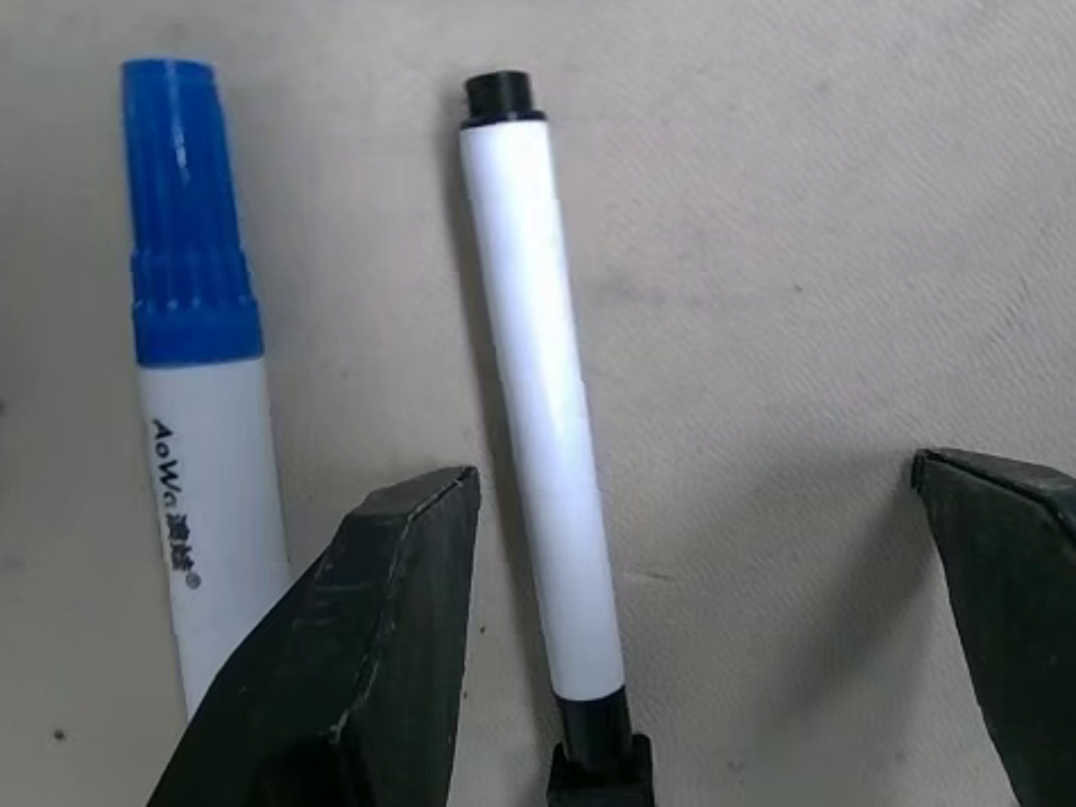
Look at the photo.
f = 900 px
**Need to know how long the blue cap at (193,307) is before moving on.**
3.0 cm

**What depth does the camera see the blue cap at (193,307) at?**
9.1 cm

